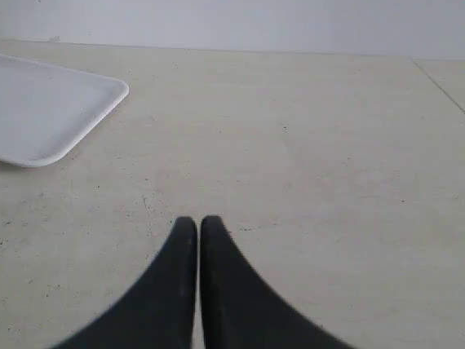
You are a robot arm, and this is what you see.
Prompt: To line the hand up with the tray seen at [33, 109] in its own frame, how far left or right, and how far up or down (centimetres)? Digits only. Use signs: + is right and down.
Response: (-20.1, 6.9)

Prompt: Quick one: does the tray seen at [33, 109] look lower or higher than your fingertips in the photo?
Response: higher

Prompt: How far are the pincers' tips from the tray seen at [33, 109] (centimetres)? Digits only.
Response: 43.0

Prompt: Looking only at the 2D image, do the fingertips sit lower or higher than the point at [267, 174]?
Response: lower

